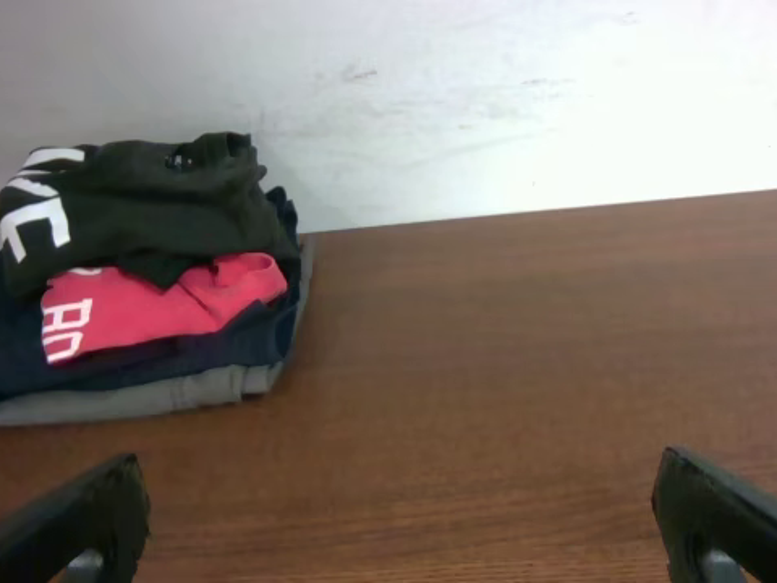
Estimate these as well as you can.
### Is the black garment located at [156, 208] less than 30 in from where the fingers end? Answer yes or no.
Yes.

### If the gripper were to line up with the fabric located at [109, 310], would it shift left or right?
Left.

### i need the depth for the fabric located at [109, 310]
Report lengths in inches.
Roughly 14.1 in.

